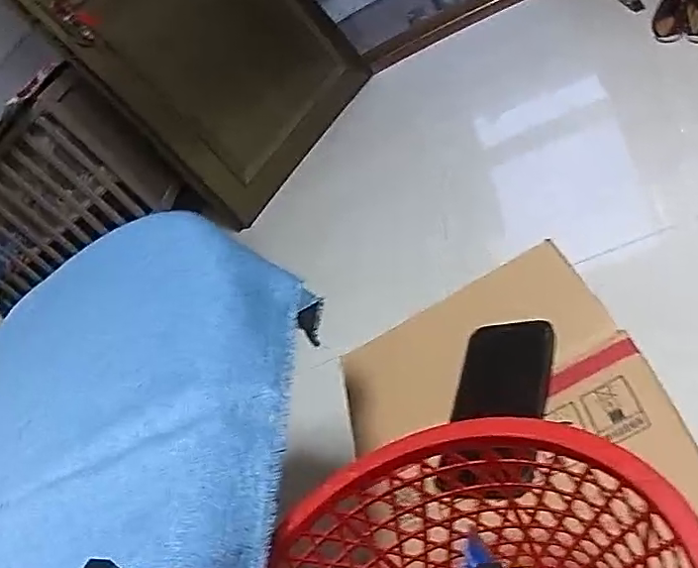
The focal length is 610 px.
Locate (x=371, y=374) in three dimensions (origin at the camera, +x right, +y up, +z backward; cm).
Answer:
(2.0, -7.7, -51.8)

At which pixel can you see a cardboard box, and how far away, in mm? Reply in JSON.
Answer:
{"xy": [477, 320], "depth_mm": 496}

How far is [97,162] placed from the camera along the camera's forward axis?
81.74 inches

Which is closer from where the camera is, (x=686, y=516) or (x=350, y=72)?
(x=686, y=516)

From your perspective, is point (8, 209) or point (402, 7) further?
point (402, 7)

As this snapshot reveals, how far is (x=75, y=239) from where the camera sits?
2.321m

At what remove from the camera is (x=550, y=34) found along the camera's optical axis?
1.879 metres

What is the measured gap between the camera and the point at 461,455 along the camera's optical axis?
0.900ft

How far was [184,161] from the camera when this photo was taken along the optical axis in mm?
1960

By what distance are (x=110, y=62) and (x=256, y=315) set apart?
5.552 feet

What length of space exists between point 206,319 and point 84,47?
1.676 meters

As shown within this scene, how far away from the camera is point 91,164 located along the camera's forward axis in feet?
6.841

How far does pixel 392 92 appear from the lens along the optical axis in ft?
7.383

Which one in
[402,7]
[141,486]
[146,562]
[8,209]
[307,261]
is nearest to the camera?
[146,562]

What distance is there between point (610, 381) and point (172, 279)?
1.133 feet

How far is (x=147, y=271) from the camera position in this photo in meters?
0.537

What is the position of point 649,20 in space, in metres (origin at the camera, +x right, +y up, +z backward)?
(0.923, 0.846, -1.597)

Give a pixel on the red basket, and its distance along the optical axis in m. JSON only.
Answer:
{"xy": [655, 491], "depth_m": 0.195}

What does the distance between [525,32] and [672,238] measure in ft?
4.201
